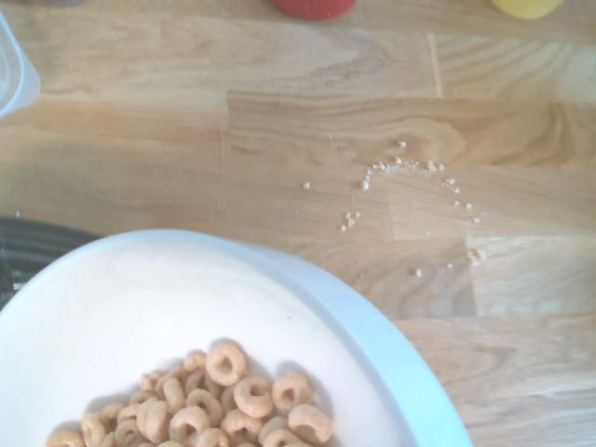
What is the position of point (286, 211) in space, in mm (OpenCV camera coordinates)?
(-8, -4, 338)

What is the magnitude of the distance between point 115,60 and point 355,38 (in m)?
0.157

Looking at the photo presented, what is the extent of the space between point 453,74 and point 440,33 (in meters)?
0.032

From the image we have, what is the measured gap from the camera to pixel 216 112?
0.345 metres

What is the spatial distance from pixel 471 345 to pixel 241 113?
200mm

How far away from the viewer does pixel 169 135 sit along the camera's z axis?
334 millimetres

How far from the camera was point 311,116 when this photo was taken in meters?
0.360

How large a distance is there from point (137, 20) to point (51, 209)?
13.0 centimetres

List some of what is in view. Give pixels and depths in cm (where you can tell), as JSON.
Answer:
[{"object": "cereal", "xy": [207, 408]}, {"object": "box", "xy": [22, 250], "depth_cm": 25.4}, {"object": "bowl", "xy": [139, 297]}]

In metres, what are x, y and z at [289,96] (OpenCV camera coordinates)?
(-0.007, -0.078, 0.361)

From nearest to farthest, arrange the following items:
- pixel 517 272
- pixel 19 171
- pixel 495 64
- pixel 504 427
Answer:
pixel 19 171, pixel 504 427, pixel 517 272, pixel 495 64

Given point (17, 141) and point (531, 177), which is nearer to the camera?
point (17, 141)

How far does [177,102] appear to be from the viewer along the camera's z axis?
1.118 ft

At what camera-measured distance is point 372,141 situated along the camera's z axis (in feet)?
1.201

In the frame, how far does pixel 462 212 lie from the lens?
368 mm

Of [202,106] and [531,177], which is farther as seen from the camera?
[531,177]

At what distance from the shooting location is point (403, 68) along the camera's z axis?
38.8 centimetres

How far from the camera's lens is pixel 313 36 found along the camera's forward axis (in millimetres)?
378
